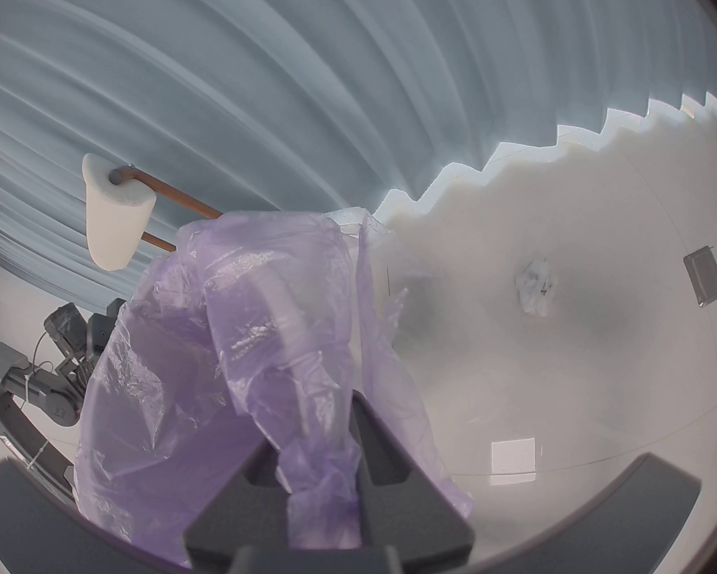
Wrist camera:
(1) Please tell me the depth of the surface at <495, 194> as seen from the camera.
Solution: Along the camera's viewing axis, the surface at <495, 194> is 58.5 centimetres out.
(2) Please tell me the depth of the surface at <242, 113> as seen from the camera.
Solution: Along the camera's viewing axis, the surface at <242, 113> is 40.6 centimetres out.
(3) Please tell me the depth of the surface at <495, 202> as seen from the camera.
Solution: Along the camera's viewing axis, the surface at <495, 202> is 57.8 centimetres out.
(4) Please tell me the depth of the surface at <309, 149> as seen from the camera.
Solution: Along the camera's viewing axis, the surface at <309, 149> is 54.2 centimetres out.
(5) Please tell me the depth of the surface at <307, 175> as seen from the camera.
Solution: Along the camera's viewing axis, the surface at <307, 175> is 60.9 centimetres out.
(6) Please tell me the depth of the surface at <396, 190> as seen from the camera.
Solution: Along the camera's viewing axis, the surface at <396, 190> is 73.5 centimetres out.
(7) Give the depth of the surface at <498, 249> relative to the camera.
Solution: The camera depth at the surface at <498, 249> is 53.8 centimetres.
